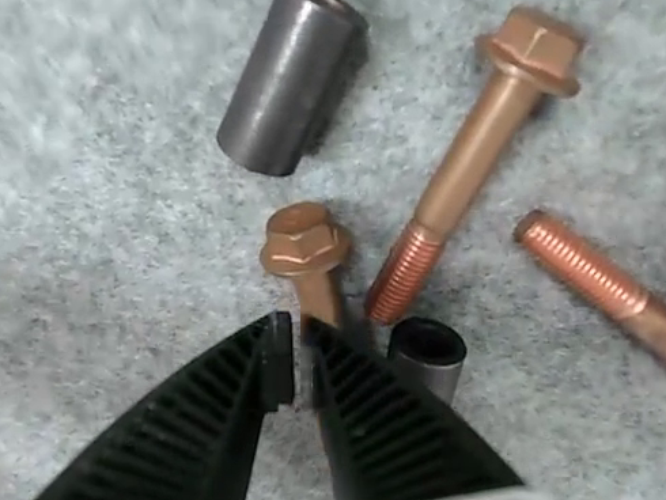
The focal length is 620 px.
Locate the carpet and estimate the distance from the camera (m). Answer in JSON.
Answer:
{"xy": [61, 182], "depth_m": 0.141}

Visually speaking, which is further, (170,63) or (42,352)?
(42,352)

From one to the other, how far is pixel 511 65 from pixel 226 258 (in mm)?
78

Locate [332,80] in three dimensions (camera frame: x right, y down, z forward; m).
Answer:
(0.000, -0.032, 0.115)

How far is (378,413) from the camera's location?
3.92 inches

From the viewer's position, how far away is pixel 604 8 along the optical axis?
4.46 inches

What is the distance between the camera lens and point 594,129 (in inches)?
4.94

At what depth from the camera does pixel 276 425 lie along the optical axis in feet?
0.577

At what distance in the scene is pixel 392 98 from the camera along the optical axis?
0.409 feet

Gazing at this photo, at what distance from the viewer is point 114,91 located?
0.129m

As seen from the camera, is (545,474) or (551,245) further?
(545,474)

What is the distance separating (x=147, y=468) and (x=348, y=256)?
72 millimetres

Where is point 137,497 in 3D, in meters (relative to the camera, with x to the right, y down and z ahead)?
(-0.026, 0.033, 0.083)

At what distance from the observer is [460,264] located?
0.475 ft

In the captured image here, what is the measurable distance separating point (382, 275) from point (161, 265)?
0.054 meters

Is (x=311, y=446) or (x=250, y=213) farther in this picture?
(x=311, y=446)

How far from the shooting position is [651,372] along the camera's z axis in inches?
6.18

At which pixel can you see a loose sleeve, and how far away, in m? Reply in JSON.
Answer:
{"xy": [292, 76], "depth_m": 0.112}

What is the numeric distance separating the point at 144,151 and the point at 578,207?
0.096 m
